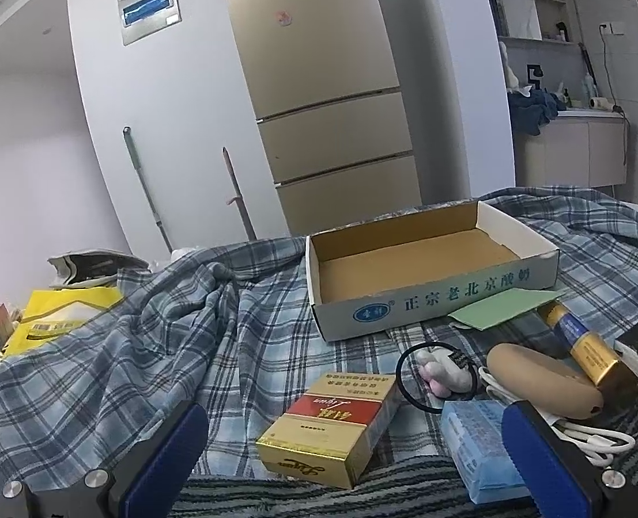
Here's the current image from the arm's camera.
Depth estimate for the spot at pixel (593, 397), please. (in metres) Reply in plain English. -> Seen from the camera, the spot at pixel (593, 397) lies at a depth of 0.132 m.
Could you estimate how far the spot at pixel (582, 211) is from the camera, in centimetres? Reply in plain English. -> The range from the camera to the spot at pixel (582, 211) is 39.0 cm.
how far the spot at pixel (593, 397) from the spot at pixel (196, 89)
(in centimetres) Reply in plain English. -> In the real scene, the spot at pixel (593, 397) and the spot at pixel (196, 89) are separated by 183.9 cm, point to point.
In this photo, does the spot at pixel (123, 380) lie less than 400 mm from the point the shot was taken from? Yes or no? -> Yes.
